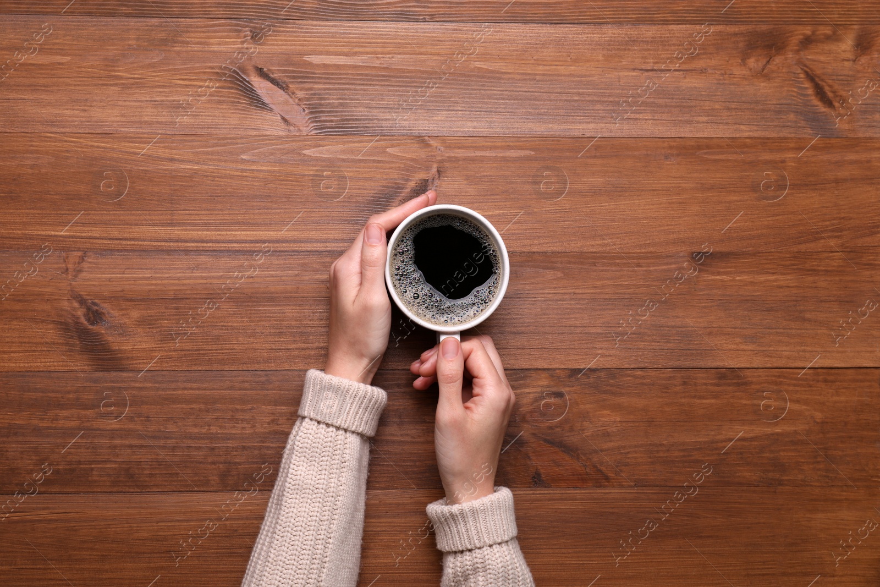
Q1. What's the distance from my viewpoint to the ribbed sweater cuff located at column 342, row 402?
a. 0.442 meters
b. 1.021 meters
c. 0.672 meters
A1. a.

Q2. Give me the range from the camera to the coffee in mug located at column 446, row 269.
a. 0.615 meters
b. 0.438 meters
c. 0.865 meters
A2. b.

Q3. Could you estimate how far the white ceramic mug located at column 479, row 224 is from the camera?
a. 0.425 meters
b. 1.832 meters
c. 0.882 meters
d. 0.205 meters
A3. a.

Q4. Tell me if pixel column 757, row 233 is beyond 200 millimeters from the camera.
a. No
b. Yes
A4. b.

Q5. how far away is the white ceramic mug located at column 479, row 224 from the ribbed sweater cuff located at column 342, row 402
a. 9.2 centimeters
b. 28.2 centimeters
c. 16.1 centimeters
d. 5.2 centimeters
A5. c.

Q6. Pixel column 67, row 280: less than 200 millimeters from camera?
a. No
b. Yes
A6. a.

